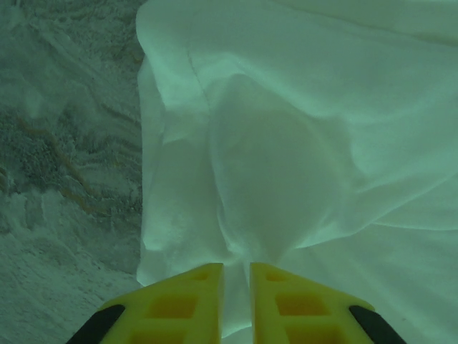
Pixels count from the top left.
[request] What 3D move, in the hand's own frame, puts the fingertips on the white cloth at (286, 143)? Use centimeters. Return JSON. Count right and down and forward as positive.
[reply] {"right_cm": 2.4, "down_cm": -2.5, "forward_cm": 6.1}
